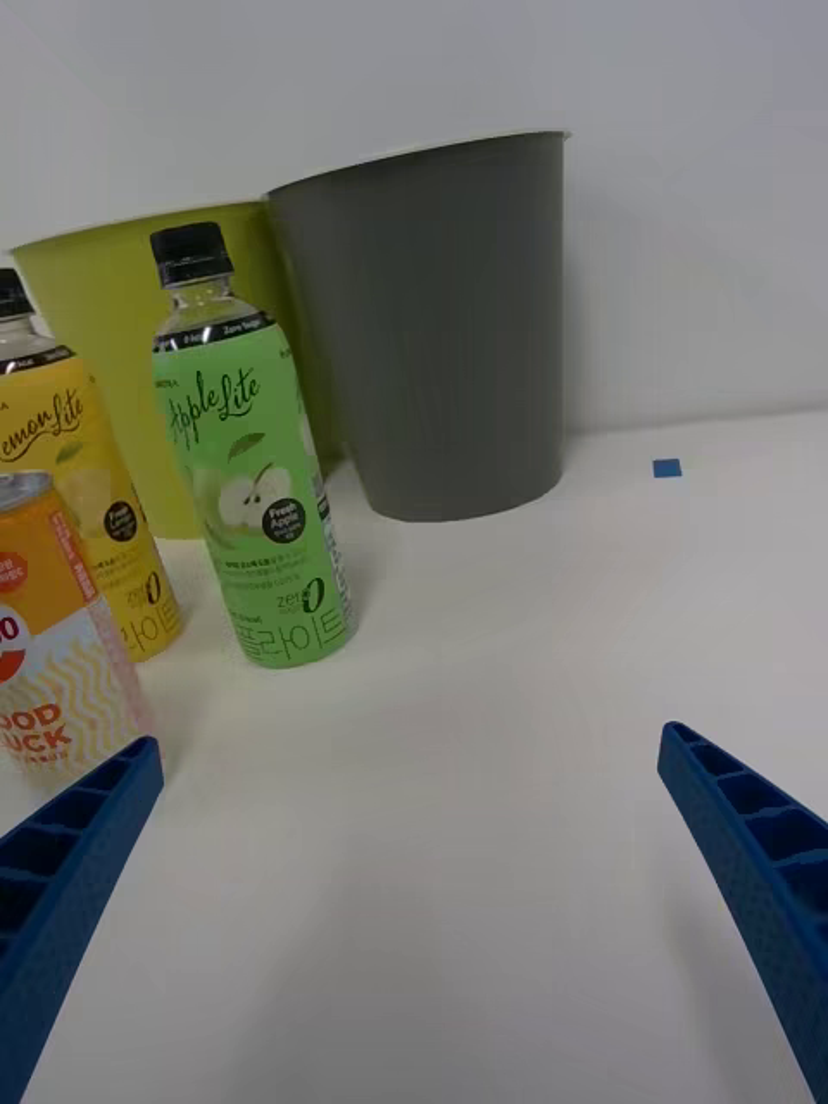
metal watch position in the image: No metal watch in this image
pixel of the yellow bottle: x=85, y=509
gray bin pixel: x=440, y=337
